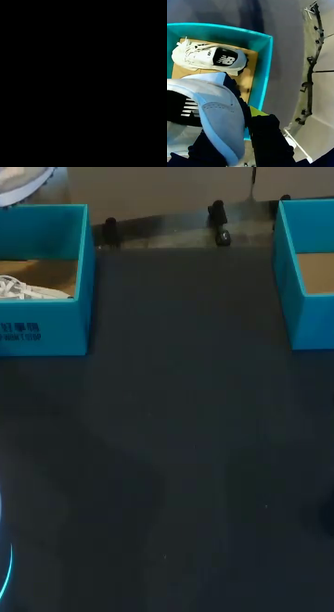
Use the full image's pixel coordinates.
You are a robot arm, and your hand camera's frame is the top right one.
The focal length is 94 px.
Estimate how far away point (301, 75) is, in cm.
38.1
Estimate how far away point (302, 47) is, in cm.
39.0
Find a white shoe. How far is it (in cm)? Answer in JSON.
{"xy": [209, 57], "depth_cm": 24.4}
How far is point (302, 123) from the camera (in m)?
1.049
